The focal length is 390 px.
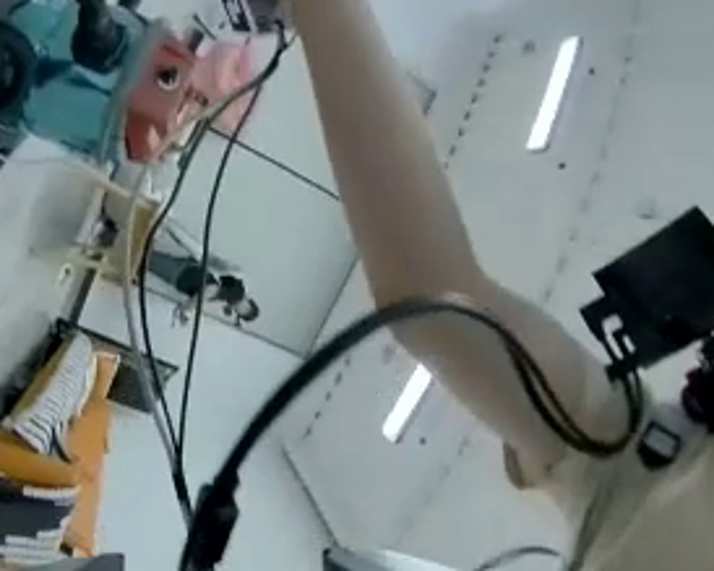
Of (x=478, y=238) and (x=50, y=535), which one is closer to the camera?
(x=50, y=535)

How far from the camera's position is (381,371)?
3685 millimetres

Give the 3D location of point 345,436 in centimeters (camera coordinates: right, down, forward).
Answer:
(-6.1, 141.9, 362.0)

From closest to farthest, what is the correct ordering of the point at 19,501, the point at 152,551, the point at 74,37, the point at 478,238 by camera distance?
the point at 74,37
the point at 19,501
the point at 152,551
the point at 478,238

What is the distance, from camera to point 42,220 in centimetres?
129.1

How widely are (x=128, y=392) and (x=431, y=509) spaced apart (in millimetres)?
2480

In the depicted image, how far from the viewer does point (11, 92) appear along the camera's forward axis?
0.469 metres

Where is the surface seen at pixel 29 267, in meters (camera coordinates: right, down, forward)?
(-1.349, -0.146, 1.303)

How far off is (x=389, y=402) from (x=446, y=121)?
118.39 inches

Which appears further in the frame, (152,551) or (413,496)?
(413,496)

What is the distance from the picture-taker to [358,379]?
12.776 ft

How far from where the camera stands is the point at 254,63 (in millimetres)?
3278

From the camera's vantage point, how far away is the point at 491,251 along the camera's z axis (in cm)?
329.1

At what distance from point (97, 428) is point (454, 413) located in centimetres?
246.8

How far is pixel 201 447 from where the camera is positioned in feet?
9.754

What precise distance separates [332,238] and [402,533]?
2794mm

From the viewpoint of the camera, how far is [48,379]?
154.9cm

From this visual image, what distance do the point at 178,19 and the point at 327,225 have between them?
229.4 cm

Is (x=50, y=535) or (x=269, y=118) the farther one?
(x=269, y=118)

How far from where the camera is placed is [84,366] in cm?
196.5

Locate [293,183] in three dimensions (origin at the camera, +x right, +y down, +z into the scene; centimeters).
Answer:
(-58.4, -100.1, 388.3)

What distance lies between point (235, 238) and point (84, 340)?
1767mm

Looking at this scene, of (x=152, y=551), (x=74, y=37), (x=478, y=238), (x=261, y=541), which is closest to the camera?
(x=74, y=37)
